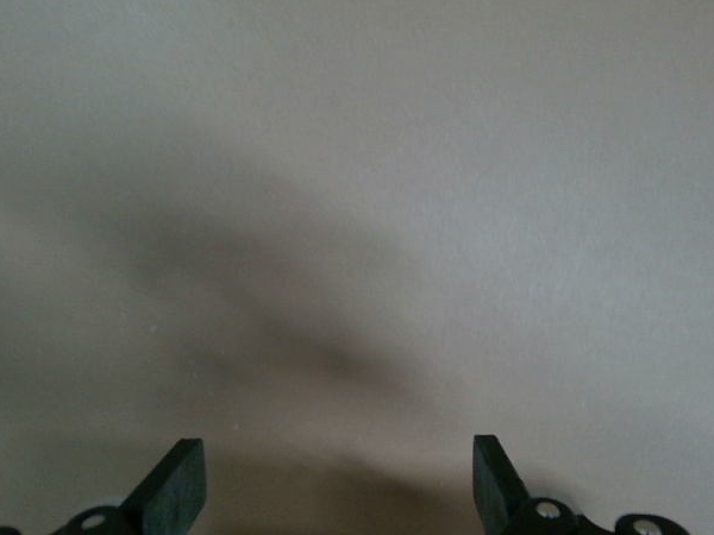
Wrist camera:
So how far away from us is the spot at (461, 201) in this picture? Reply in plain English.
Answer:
In this image, the depth of the spot at (461, 201) is roughly 22 centimeters.
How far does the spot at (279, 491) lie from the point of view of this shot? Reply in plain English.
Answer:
From where the picture was taken, the spot at (279, 491) is about 24 centimeters away.
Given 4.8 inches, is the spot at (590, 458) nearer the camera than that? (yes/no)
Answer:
no
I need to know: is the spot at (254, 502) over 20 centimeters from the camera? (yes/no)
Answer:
yes
